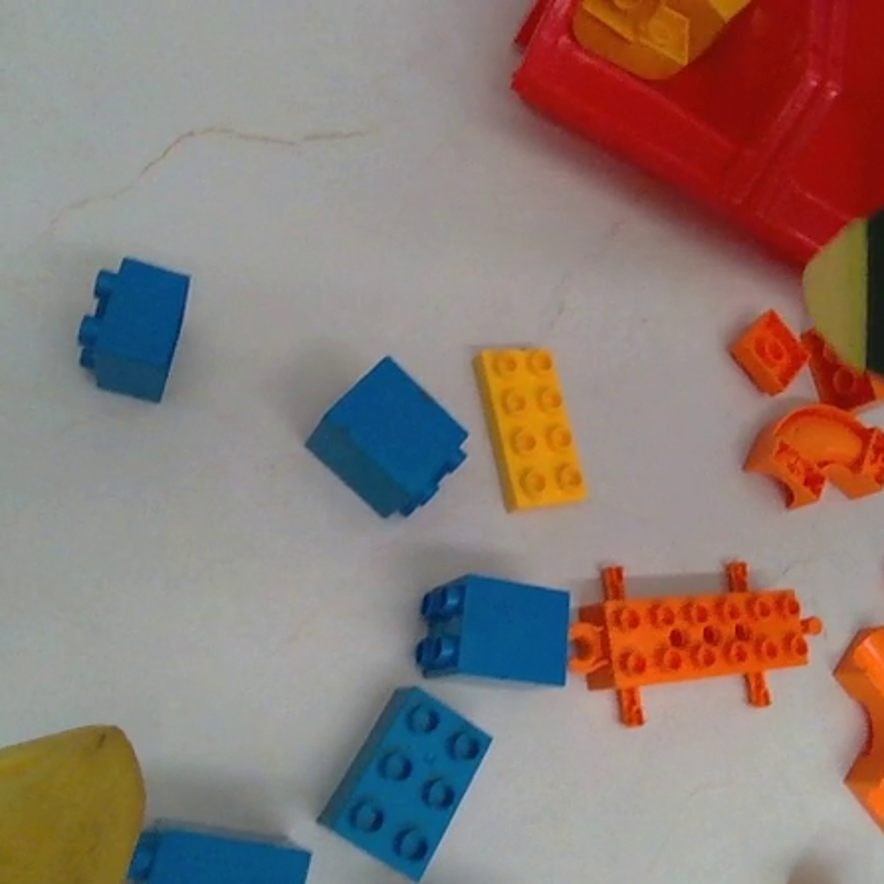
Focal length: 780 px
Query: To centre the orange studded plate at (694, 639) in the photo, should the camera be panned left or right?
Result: Right
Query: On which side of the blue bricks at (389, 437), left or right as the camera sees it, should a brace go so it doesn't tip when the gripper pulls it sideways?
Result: Right
